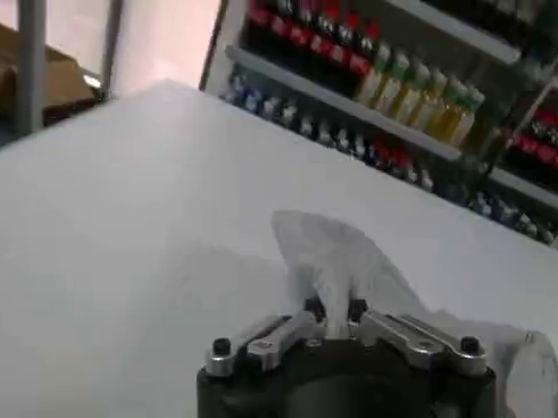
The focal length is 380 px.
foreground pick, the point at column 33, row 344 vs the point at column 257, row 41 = the point at column 33, row 344
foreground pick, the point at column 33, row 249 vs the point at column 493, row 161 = the point at column 33, row 249
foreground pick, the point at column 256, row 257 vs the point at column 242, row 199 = the point at column 256, row 257
